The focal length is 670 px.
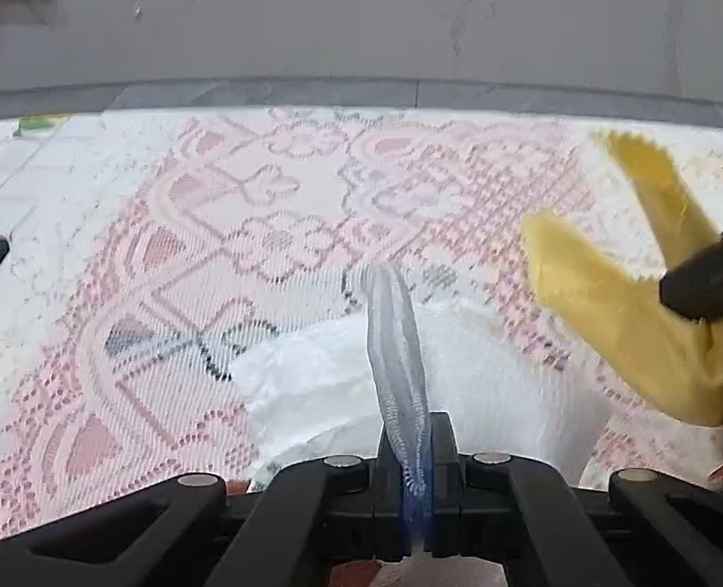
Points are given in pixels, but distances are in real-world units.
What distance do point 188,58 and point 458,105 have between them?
69.6cm

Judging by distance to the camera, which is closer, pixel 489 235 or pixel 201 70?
pixel 489 235

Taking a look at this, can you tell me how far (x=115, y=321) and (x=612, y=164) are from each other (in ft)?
1.092

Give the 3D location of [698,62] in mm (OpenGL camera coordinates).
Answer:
(839, 582, -1453)

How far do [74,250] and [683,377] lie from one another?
32.5cm

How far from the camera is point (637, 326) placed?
193 millimetres

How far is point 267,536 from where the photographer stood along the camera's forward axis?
80 millimetres

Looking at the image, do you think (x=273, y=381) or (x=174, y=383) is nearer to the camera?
(x=273, y=381)

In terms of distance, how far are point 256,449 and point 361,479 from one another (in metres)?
0.146

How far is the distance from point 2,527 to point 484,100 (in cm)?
146.8

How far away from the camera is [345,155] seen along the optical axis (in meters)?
0.445

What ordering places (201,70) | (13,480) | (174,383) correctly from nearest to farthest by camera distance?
(13,480), (174,383), (201,70)

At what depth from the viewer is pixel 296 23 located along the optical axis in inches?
59.65

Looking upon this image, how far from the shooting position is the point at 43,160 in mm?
459

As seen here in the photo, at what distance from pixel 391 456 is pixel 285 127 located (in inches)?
15.74

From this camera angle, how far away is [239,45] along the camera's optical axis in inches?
61.49

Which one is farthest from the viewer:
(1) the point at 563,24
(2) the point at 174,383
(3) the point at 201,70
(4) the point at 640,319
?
(3) the point at 201,70

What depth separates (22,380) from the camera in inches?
11.24

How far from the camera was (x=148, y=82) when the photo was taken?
5.378 feet

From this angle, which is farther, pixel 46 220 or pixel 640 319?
pixel 46 220

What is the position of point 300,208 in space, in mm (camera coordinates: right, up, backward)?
(-37, 50, -393)

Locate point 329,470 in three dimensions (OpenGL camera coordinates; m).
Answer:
(-0.005, -0.028, -0.103)

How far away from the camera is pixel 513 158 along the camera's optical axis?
0.439m
